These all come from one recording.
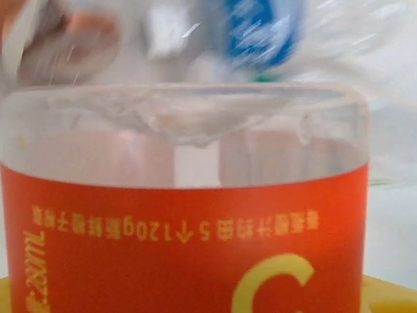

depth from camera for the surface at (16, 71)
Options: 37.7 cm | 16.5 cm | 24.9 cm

16.5 cm

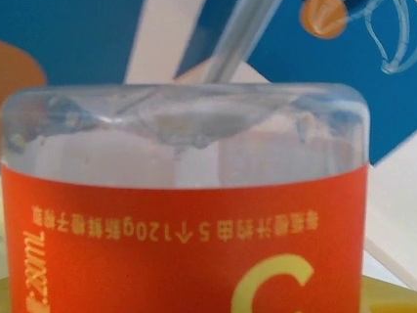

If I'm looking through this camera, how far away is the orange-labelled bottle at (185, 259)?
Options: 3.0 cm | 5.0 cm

5.0 cm

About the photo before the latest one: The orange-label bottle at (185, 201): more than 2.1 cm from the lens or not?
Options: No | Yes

Yes

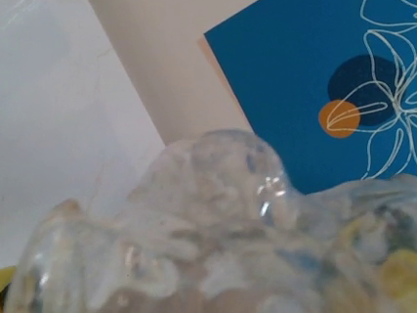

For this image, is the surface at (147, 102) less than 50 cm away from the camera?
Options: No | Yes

No

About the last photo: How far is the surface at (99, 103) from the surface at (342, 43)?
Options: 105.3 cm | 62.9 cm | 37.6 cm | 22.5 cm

37.6 cm

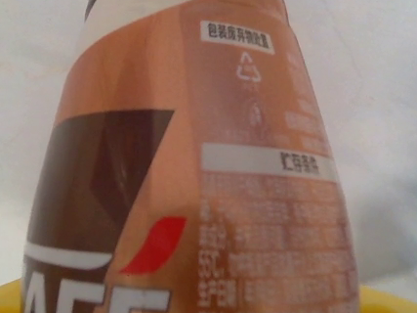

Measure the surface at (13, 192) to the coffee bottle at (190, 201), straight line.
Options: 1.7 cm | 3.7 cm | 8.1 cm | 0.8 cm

8.1 cm

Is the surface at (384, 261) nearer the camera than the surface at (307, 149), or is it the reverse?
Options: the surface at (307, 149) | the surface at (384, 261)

the surface at (307, 149)

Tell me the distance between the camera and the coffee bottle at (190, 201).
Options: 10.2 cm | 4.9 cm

4.9 cm

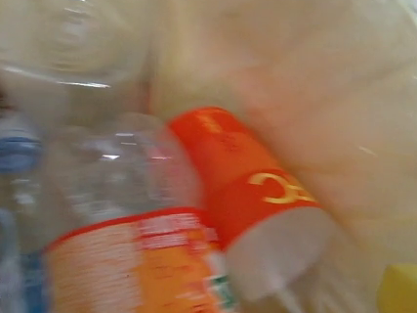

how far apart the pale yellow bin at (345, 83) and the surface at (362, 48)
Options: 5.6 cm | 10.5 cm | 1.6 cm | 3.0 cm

1.6 cm

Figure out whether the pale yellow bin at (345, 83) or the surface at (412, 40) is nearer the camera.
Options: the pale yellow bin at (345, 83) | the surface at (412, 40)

the surface at (412, 40)

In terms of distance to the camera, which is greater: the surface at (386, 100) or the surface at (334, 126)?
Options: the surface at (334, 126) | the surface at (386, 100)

the surface at (334, 126)

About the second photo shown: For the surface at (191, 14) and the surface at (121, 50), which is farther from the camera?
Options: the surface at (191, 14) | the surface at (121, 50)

the surface at (191, 14)

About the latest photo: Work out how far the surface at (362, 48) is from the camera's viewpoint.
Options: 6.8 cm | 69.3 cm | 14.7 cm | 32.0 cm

14.7 cm

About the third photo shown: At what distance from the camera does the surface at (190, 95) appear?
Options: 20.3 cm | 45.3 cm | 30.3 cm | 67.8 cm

67.8 cm

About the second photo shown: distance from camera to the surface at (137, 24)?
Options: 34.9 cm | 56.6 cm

34.9 cm

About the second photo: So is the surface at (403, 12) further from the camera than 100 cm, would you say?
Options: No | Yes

No

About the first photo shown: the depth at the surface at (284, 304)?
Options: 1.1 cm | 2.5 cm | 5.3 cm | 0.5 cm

5.3 cm

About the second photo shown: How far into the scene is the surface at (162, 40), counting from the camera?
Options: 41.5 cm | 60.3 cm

41.5 cm

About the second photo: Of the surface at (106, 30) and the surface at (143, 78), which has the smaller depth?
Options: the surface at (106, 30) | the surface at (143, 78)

the surface at (106, 30)

